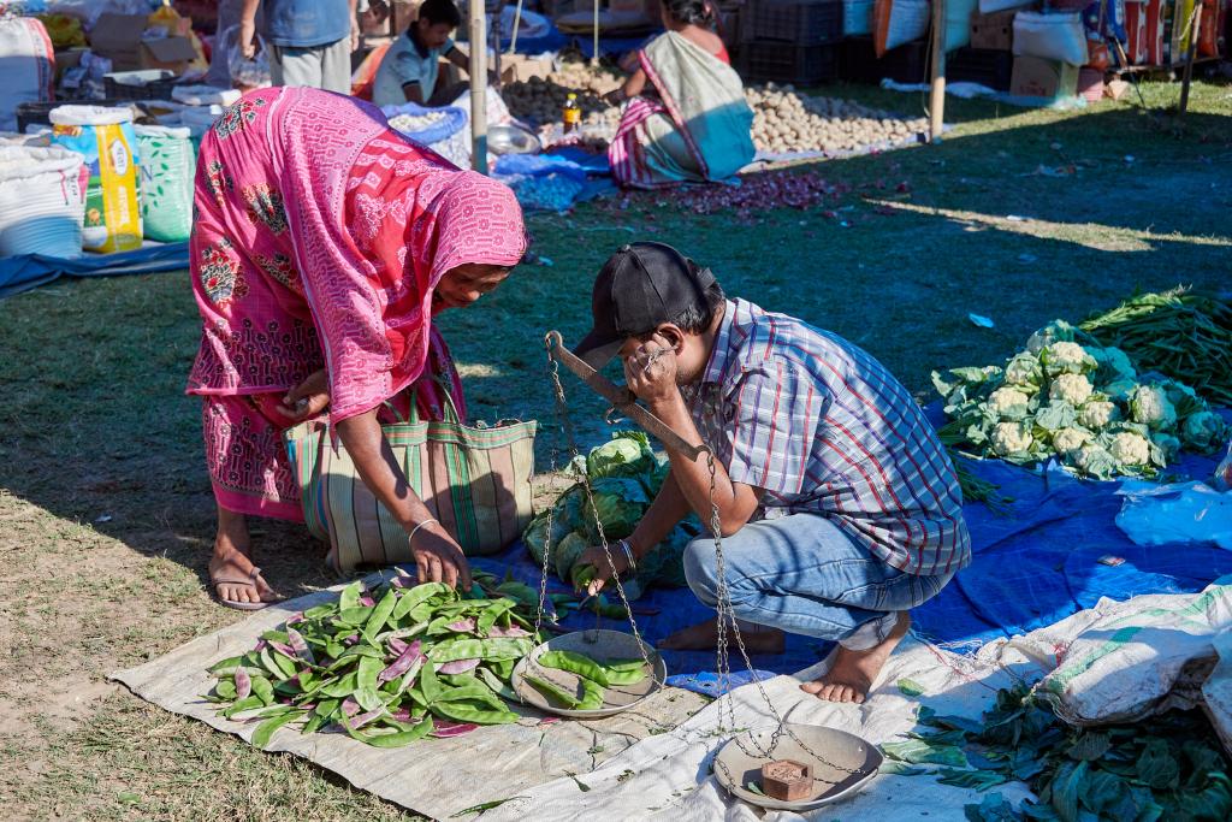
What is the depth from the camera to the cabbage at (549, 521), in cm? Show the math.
Edge pixels: (580, 486), (531, 558)
True size across the view: about 25.8 cm
Size in the image = sqrt((580 - 531)^2 + (558 - 486)^2) = 87 px
Focal length: about 1220 px
Depth = focal length * true size / size in the image = 1220 * 25.8 / 87 = 361.8 cm
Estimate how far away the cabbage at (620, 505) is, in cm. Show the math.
Edge pixels: (580, 504), (649, 504)
True size across the view: about 20.2 cm
Size in the image = 649 - 580 = 69 px
Depth = focal length * true size / size in the image = 1220 * 20.2 / 69 = 357.2 cm
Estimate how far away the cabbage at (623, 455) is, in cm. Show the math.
Edge pixels: (585, 458), (653, 451)
True size across the view: about 21.5 cm
Size in the image = sqrt((653 - 585)^2 + (458 - 451)^2) = 68 px
Depth = focal length * true size / size in the image = 1220 * 21.5 / 68 = 385.7 cm
